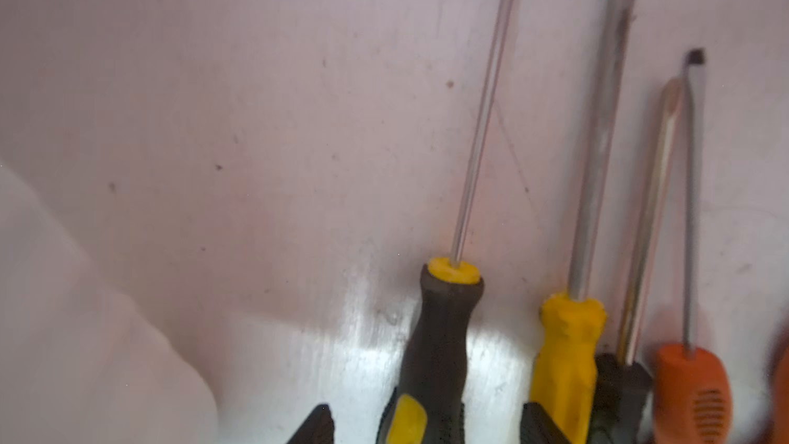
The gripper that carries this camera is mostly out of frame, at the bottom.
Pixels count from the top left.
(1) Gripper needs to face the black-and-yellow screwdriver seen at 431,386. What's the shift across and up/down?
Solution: 1 millimetre left, then 12 millimetres up
